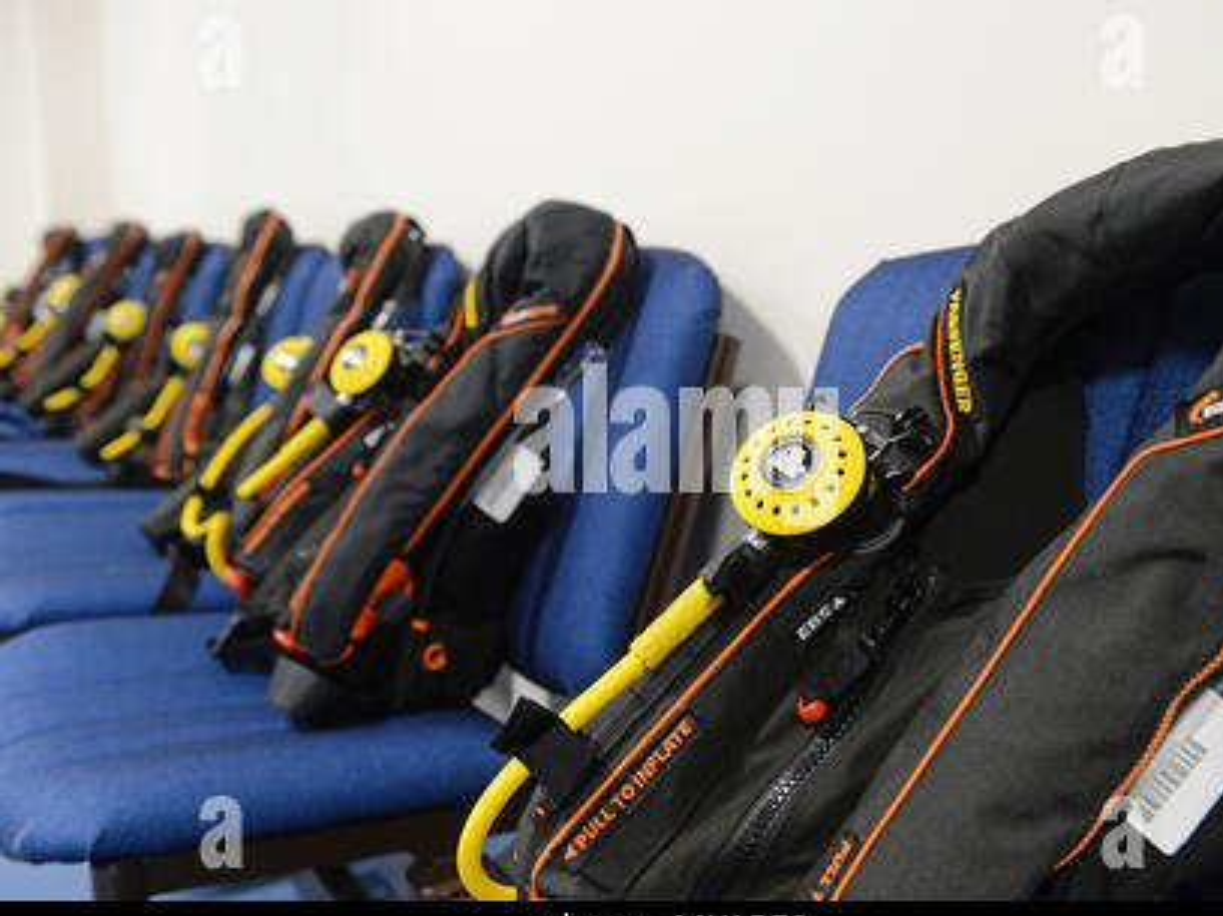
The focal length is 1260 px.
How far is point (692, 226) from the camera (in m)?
1.096
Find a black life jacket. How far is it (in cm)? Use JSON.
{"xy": [410, 485], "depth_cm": 96.5}
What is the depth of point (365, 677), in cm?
98.1
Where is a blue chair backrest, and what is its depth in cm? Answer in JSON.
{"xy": [614, 521], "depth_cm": 96.2}
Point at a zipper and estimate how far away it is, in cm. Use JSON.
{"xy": [803, 758], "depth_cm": 67.1}
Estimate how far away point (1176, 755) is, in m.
0.562
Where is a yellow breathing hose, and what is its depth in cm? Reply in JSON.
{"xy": [575, 719], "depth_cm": 69.9}
